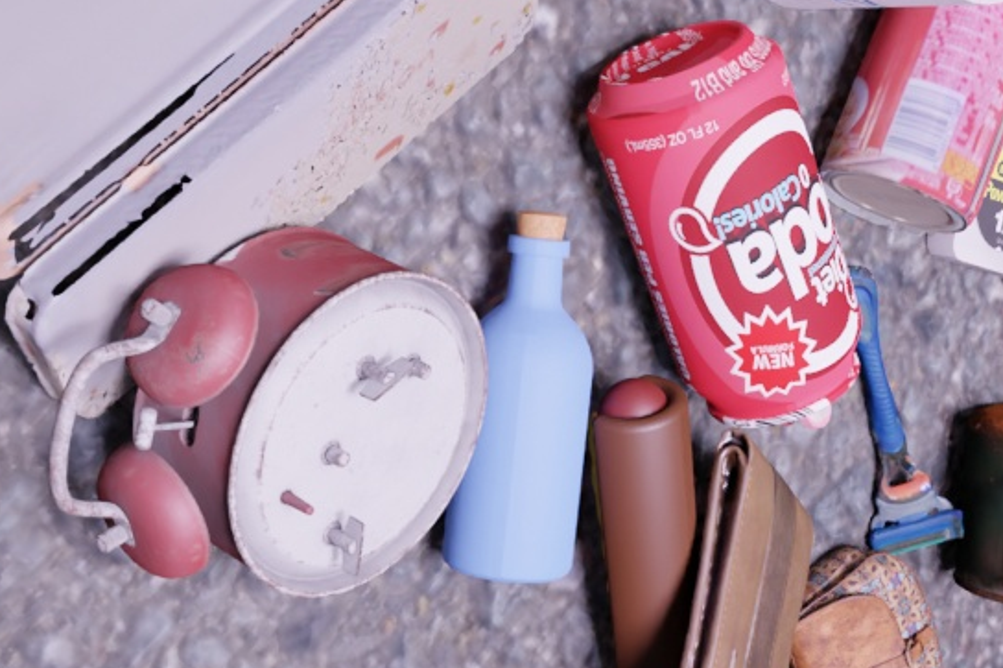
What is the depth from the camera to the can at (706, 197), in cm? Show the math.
Edges: (678, 28), (811, 425)
True size across the line of sight ~ 15.8 cm
Size in the image = sqrt((811 - 678)**2 + (425 - 28)**2) = 419 px
Focal length ~ 1690 px
Distance = focal length * true size / size in the image = 1690 * 15.8 / 419 = 63.7 cm
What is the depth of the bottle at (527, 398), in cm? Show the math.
Edges: (545, 212), (503, 583)
True size across the line of sight ~ 13.5 cm
Size in the image = sqrt((545 - 503)**2 + (583 - 212)**2) = 373 px
Distance = focal length * true size / size in the image = 1690 * 13.5 / 373 = 61.2 cm
